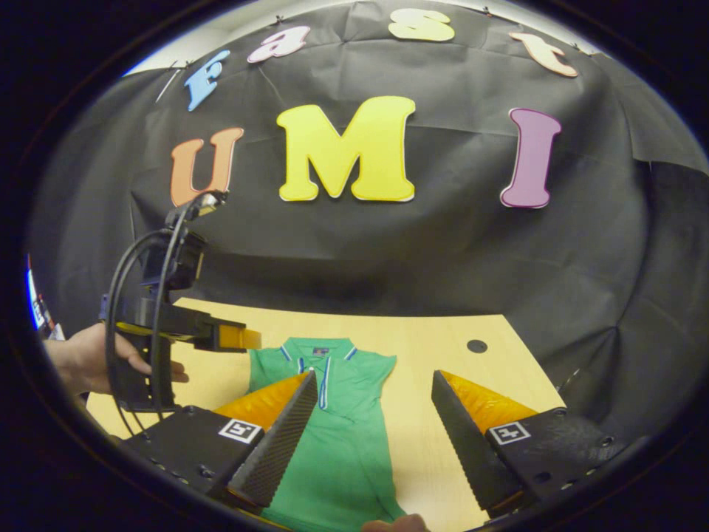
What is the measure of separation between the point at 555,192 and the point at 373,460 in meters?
0.682

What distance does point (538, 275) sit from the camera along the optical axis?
1.618ft

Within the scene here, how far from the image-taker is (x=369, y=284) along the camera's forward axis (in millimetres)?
611

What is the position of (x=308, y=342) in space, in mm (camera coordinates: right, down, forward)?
(-101, 183, 491)

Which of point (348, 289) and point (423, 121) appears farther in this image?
point (348, 289)

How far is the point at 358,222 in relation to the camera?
542 mm

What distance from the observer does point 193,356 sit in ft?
1.393

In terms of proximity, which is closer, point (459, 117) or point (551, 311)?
point (459, 117)

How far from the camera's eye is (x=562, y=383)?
49.5cm

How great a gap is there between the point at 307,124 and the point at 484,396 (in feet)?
2.016

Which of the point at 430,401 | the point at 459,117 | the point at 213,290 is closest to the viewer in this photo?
the point at 430,401

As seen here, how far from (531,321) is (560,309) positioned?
0.099m

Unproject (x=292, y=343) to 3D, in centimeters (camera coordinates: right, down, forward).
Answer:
(-13.4, 18.5, 48.3)

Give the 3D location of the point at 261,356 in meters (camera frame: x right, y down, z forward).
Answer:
(-0.196, 0.207, 0.445)

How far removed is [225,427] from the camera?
6.2 cm

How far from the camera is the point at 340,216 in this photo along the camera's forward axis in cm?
54.6

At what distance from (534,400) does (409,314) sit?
411 mm

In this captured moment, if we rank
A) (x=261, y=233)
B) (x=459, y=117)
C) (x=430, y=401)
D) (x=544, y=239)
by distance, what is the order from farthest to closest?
1. (x=261, y=233)
2. (x=544, y=239)
3. (x=459, y=117)
4. (x=430, y=401)

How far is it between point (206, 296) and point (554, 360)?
1.199 metres

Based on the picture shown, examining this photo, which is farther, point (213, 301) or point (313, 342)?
point (213, 301)

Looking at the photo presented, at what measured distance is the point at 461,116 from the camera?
38.3cm

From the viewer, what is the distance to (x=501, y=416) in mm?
70

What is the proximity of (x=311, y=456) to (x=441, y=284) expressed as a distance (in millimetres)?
508
